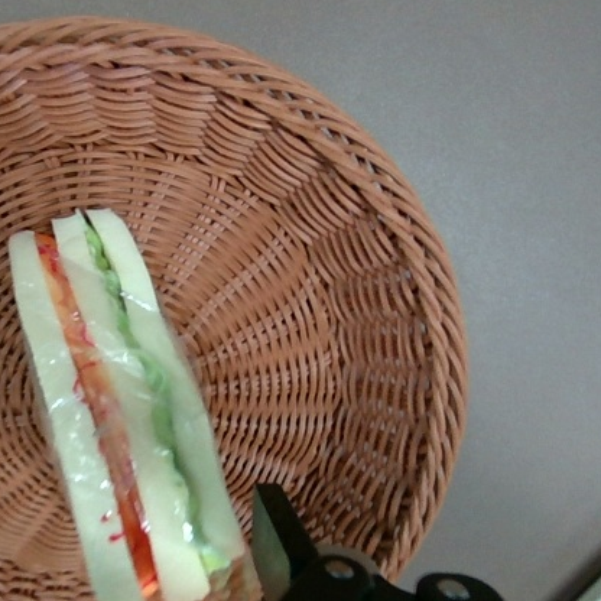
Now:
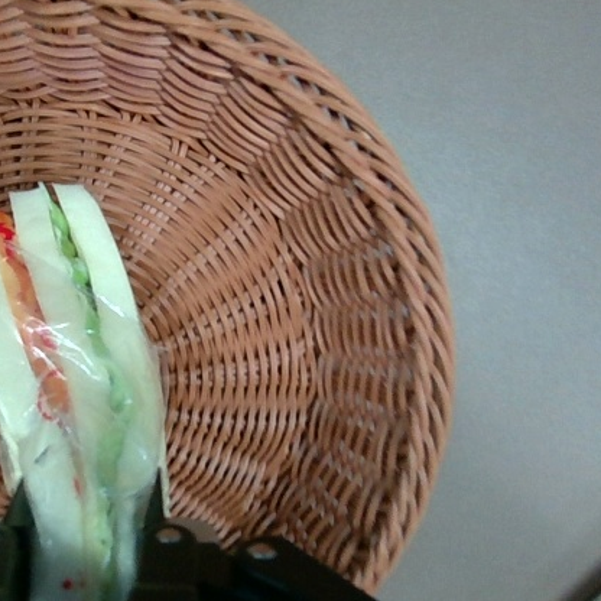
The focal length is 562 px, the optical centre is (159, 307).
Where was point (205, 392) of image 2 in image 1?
[243, 400]
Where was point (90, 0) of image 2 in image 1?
[149, 67]
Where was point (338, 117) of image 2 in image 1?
[365, 162]
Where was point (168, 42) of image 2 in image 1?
[214, 99]
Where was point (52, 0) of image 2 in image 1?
[116, 67]
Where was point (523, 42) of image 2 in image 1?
[523, 83]
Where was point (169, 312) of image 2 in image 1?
[210, 330]
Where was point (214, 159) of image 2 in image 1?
[249, 193]
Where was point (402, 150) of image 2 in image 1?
[416, 181]
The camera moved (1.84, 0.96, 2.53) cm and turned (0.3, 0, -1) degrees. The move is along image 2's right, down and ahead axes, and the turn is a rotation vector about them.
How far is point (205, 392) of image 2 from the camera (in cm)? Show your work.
In image 1: (243, 400)
Lens distortion: small
Without the rotation = (243, 400) rotated by (-0.3, 0, 1) degrees = (241, 404)
Parallax in x = 241 - 205 = 36 px
Pixels from centre = 241 - 159 = 82 px
Depth = (focal length * move right - pixels from centre * move ahead) / parallax = (562 * 1.84 - 82 * 2.53) / 36 = (1034.08 - 207.46) / 36 = 826.62 / 36 = 23.0 cm
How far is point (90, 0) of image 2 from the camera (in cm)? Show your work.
In image 1: (149, 67)
Lens distortion: small
Without the rotation = (149, 67) rotated by (-0.3, 0, 1) degrees = (153, 70)
Parallax in y = 70 - 0 = 70 px
Pixels from centre = 70 - 307 = -237 px
Depth = (focal length * move down - pixels from centre * move ahead) / parallax = (562 * 0.96 - (-237) * 2.53) / 70 = (539.52 - (-599.61)) / 70 = 1139.13 / 70 = 16.3 cm
